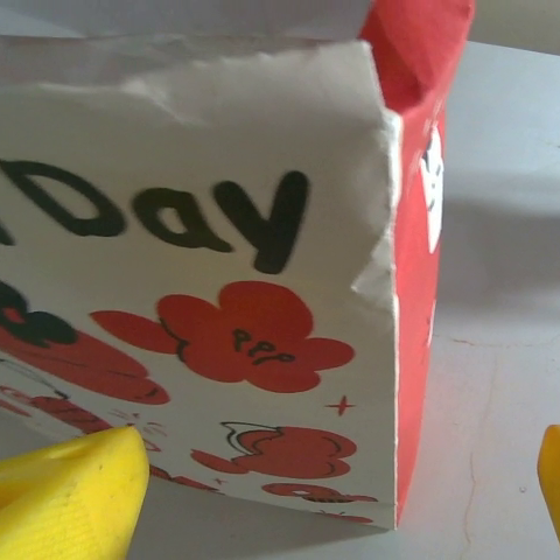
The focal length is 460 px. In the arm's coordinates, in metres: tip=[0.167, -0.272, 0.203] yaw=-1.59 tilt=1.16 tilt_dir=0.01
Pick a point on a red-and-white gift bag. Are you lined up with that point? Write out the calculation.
Red-and-white gift bag: pixel (201, 181)
Where the gripper would land, going straight down: below the picture
Offset right in the picture ≈ -0.014 m
Offset up in the picture ≈ 0.018 m
Picture right, in the arm's axes = (cos(yaw), sin(yaw)) = (cos(-1.59), sin(-1.59)) = (-0.019, -1.000)
Picture up, in the arm's axes = (-sin(yaw), cos(yaw)) = (1.000, -0.019)
Move = offset right × picture right + offset up × picture up = -0.014 × (-0.019, -1.000) + 0.018 × (1.000, -0.019) = (0.018, 0.014) m
New position = tip + move = (0.167, -0.272) + (0.018, 0.014) = (0.185, -0.258) m
Length of the move = √(0.018² + 0.014²) = 0.023 m
Lined up (within 0.02 m)? 0.023 ≥ 0.02, so no
